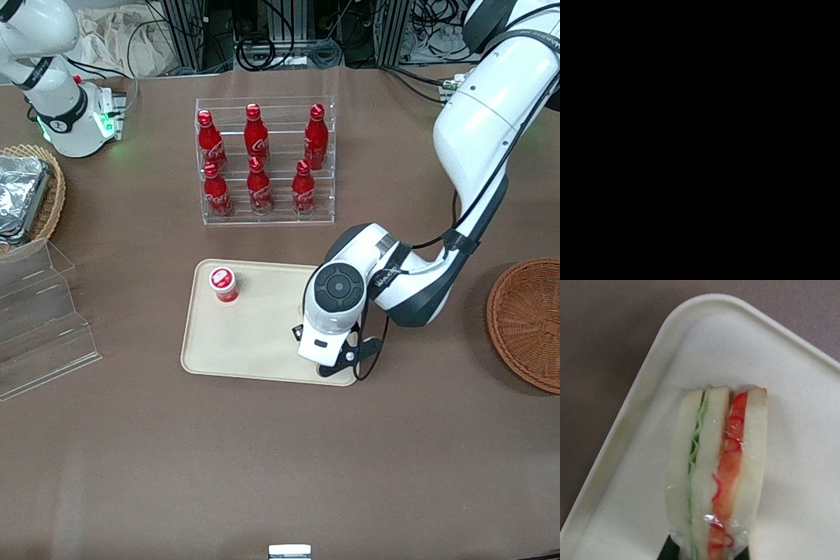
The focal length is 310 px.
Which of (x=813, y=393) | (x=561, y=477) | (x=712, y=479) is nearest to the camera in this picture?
(x=712, y=479)

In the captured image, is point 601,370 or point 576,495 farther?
point 576,495

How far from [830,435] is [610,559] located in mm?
176

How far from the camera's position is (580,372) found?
8.07 inches

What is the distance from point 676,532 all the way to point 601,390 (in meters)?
0.106

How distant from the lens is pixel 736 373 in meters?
0.186

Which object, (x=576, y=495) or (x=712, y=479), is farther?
(x=576, y=495)

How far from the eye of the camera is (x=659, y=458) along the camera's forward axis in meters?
0.208

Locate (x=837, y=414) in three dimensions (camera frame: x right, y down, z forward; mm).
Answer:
(83, -3, 180)

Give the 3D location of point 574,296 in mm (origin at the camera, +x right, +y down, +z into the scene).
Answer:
(-71, -71, 195)

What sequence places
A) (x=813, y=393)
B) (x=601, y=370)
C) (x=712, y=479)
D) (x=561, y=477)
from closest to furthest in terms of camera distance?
1. (x=712, y=479)
2. (x=813, y=393)
3. (x=601, y=370)
4. (x=561, y=477)

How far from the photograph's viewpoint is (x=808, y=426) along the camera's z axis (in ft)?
0.608

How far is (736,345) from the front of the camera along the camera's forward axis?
0.183 m

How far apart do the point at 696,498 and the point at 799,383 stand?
0.305ft

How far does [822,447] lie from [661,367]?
0.110 meters

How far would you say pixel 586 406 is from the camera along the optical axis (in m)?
0.209

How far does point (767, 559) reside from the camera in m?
0.211

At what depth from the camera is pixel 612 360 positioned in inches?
7.86

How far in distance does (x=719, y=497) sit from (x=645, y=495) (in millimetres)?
93

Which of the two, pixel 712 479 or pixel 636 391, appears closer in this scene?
pixel 712 479

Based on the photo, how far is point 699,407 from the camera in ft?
0.563

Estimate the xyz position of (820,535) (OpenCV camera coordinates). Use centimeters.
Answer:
(8.1, 7.8, 20.0)
